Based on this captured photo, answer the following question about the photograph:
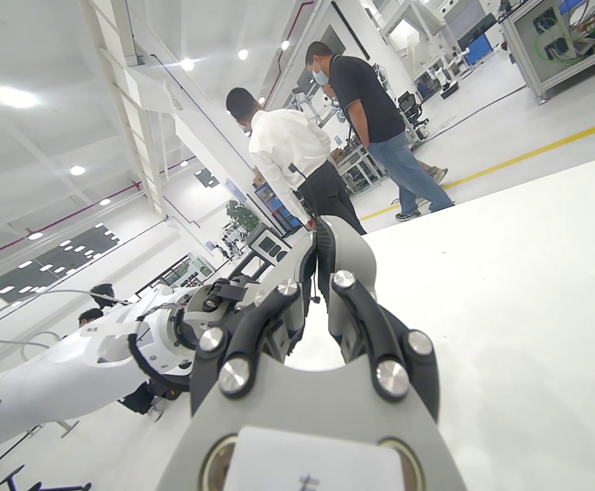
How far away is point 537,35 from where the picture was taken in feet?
6.436

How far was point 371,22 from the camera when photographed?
16.127ft

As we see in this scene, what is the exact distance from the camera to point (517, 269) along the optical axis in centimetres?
28.5

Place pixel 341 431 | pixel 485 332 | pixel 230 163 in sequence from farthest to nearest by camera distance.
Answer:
1. pixel 230 163
2. pixel 485 332
3. pixel 341 431

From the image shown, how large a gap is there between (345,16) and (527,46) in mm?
4730

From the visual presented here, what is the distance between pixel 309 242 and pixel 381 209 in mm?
2892

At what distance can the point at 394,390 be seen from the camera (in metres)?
0.055

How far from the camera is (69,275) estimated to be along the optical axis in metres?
4.963

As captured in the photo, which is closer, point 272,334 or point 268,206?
point 272,334

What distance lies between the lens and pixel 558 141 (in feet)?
5.076

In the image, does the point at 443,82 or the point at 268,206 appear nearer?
the point at 268,206

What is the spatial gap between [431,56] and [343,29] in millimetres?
2268

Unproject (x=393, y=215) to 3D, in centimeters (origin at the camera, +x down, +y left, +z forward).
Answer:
(-17.5, -92.2, 246.0)

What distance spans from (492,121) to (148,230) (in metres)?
8.048

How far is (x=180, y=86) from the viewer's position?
4038mm

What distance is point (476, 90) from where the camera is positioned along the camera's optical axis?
13.121 feet

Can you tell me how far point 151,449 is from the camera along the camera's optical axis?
5.955 feet

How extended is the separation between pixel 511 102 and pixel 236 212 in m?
5.384

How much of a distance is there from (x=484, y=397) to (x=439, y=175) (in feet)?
8.240

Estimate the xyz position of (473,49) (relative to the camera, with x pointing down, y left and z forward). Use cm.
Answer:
(-436.9, -384.0, 501.9)

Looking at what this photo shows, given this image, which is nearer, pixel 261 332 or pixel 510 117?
pixel 261 332

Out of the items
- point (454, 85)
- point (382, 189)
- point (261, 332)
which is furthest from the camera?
point (454, 85)

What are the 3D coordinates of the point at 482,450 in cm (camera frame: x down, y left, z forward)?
(19.5, -14.7, 18.2)
